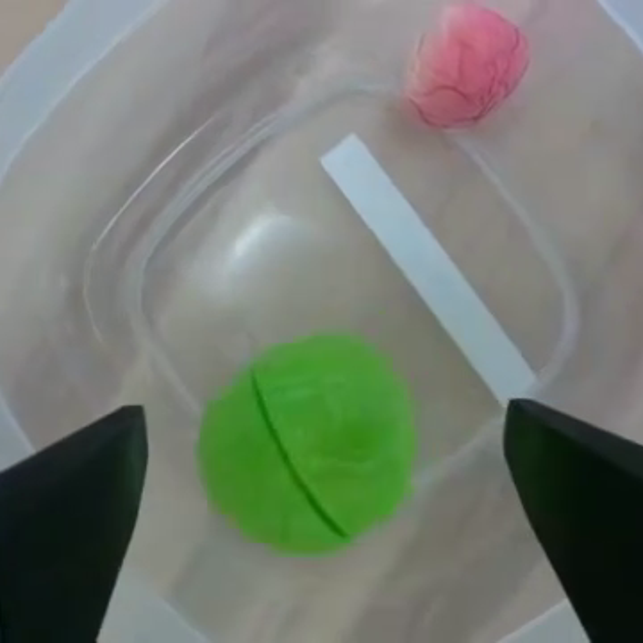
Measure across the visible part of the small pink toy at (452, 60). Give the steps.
True size ~ 2.4 cm
Edges: (423, 36), (501, 99)
Apparent size = sqrt((501 - 423)**2 + (99 - 36)**2) = 100 px
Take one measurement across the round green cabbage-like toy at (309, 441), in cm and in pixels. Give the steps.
True size ~ 4.7 cm
Edges: (242, 374), (386, 518)
Apparent size = sqrt((386 - 242)**2 + (518 - 374)**2) = 204 px
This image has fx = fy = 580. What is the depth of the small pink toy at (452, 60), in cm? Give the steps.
Distance from the camera = focal length * true size / apparent size = 580 * 2.4 / 100 = 13.9 cm
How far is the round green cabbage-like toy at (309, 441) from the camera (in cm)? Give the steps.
Distance from the camera = focal length * true size / apparent size = 580 * 4.7 / 204 = 13.4 cm
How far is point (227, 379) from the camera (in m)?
0.166
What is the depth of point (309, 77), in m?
0.157
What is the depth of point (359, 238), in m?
0.159
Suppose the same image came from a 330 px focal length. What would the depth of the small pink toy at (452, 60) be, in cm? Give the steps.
Distance from the camera = focal length * true size / apparent size = 330 * 2.4 / 100 = 7.9 cm
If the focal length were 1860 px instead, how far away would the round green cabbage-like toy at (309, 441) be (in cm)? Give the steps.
Distance from the camera = focal length * true size / apparent size = 1860 * 4.7 / 204 = 42.9 cm
